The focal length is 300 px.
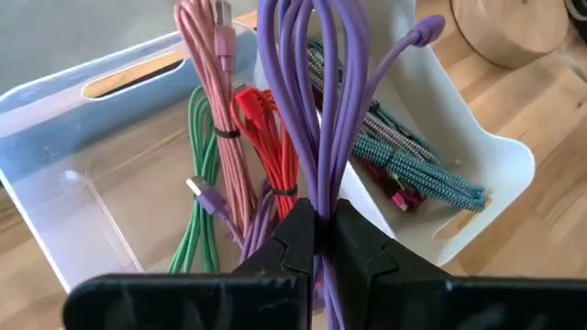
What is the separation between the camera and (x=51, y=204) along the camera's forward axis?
192 millimetres

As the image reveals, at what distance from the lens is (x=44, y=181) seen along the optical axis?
19.2 cm

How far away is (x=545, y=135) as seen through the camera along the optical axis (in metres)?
0.348

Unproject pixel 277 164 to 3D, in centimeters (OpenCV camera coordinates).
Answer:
(-1.1, -0.2, 17.8)

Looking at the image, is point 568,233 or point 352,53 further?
point 568,233

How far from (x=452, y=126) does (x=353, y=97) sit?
0.204 m

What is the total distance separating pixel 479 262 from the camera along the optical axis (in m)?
0.284

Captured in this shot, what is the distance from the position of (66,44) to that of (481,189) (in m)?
0.325

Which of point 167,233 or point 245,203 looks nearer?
point 245,203

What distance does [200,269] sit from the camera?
19.9 cm

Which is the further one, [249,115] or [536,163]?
[536,163]

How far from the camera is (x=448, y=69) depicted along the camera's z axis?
32.5 centimetres

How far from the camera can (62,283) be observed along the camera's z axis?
18.4 centimetres

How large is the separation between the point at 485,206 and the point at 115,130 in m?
0.267

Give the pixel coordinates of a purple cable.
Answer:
[303,101]

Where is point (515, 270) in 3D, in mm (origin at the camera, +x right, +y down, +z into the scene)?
(222, 104, 295)

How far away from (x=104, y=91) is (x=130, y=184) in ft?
0.233

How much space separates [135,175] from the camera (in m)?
0.209
